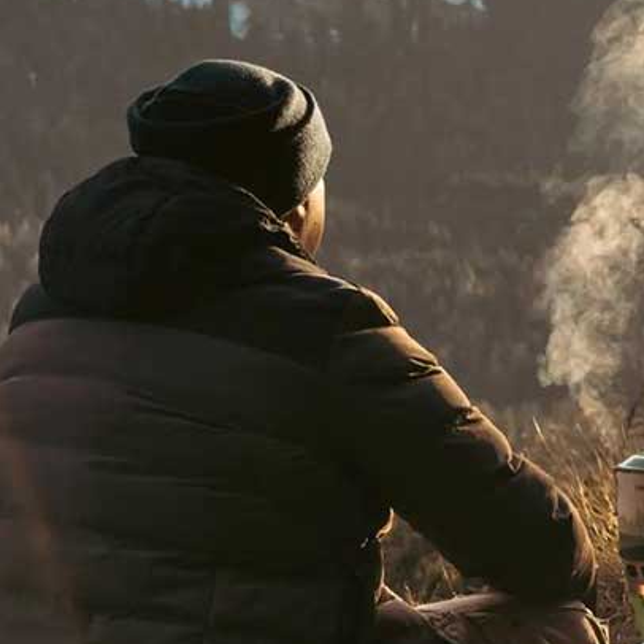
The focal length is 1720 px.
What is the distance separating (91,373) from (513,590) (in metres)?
0.93

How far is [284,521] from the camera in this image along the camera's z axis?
301 centimetres

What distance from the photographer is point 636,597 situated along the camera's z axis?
3990 mm

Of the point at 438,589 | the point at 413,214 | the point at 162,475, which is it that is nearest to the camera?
the point at 162,475

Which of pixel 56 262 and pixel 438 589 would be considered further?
pixel 438 589

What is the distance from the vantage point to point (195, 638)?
297 centimetres

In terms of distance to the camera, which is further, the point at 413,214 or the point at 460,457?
the point at 413,214

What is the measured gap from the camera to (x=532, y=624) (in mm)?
3444

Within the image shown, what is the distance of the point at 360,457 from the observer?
3.04 m

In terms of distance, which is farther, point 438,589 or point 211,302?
point 438,589

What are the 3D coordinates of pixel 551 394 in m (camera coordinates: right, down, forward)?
(8.31, 2.61, 62.09)

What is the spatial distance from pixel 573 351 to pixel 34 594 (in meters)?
26.4

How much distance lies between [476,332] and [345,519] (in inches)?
2398

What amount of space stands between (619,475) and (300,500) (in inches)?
45.0

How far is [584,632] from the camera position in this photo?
138 inches

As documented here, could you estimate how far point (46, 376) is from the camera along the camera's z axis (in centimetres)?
312

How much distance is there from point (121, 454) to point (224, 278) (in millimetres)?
355

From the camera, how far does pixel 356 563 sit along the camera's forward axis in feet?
10.4

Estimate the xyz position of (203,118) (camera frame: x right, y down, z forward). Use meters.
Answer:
(-0.22, -0.37, 3.16)

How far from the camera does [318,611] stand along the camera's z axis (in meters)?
3.07

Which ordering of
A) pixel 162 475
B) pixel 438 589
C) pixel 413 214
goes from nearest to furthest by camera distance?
pixel 162 475, pixel 438 589, pixel 413 214

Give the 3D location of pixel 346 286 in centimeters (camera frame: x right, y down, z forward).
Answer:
(4, -6, 304)

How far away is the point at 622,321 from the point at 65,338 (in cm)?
4220
